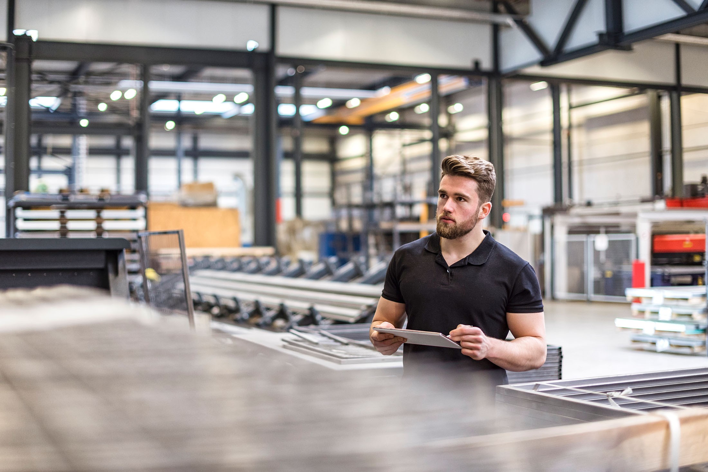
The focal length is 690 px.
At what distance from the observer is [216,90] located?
1733 centimetres

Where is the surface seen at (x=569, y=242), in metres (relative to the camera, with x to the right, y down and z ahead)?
(4.03, 0.11, 12.93)

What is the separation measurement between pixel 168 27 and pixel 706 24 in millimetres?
7396

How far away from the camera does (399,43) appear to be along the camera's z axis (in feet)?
37.4

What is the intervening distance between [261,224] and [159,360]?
1035 cm

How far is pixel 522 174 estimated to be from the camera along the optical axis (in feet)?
61.4

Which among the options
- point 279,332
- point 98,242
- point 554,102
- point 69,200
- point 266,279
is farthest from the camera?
point 554,102

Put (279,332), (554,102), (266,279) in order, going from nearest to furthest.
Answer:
(279,332), (266,279), (554,102)

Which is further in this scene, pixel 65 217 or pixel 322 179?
pixel 322 179

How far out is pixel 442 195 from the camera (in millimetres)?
2080

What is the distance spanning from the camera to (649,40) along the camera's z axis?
11016 millimetres

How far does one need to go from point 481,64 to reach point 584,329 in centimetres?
545

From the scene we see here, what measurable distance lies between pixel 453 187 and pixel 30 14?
931 centimetres

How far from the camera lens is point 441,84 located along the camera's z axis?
16109mm

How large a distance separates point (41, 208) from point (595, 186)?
12595 mm

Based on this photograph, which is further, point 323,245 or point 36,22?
point 323,245

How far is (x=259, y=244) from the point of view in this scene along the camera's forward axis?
35.1 ft

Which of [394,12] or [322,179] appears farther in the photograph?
[322,179]

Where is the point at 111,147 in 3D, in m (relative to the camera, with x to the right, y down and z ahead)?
(-8.01, -2.91, 22.84)

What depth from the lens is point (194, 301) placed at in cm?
695

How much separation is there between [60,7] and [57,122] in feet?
31.5

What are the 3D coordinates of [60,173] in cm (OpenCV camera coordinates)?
(-903, -193, 2130)

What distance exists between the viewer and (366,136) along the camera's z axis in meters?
21.9
